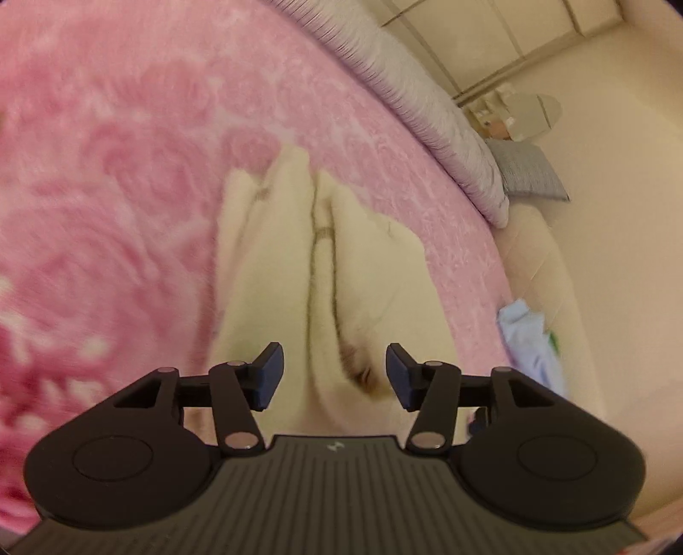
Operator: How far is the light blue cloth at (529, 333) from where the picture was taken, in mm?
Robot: 776 mm
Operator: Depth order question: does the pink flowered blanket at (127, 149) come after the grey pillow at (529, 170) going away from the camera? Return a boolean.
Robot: false
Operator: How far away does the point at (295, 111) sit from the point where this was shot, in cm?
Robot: 41.2 cm
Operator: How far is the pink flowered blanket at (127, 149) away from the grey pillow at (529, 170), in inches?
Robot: 59.6 in
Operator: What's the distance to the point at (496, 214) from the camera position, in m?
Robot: 1.211 m
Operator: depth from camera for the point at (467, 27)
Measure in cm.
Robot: 152.7 cm
